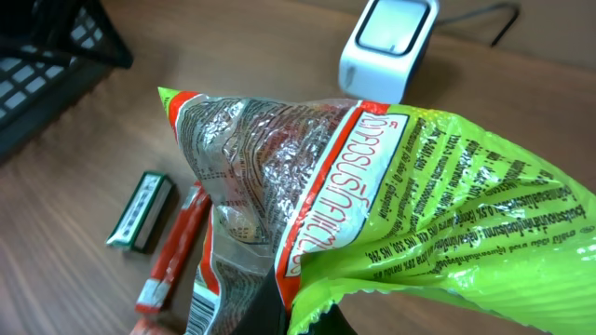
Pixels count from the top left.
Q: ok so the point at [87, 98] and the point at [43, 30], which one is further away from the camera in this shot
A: the point at [87, 98]
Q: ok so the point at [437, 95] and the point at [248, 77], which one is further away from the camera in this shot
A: the point at [248, 77]
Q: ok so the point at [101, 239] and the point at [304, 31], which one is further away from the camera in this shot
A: the point at [304, 31]
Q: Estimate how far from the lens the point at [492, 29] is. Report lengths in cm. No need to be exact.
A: 41 cm
